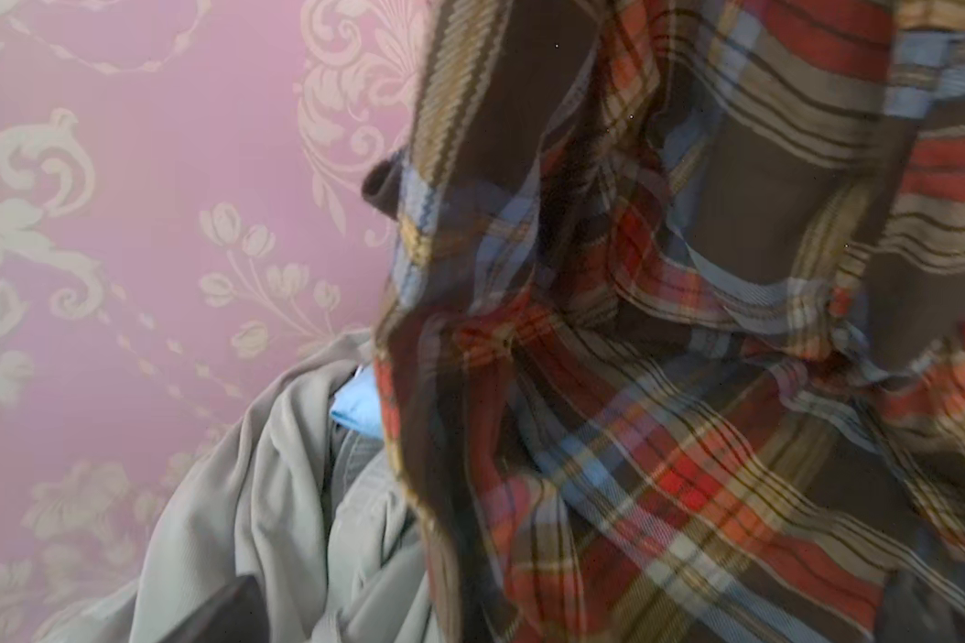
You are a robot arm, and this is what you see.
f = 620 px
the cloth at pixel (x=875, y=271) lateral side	right
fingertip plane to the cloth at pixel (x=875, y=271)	8.1 cm
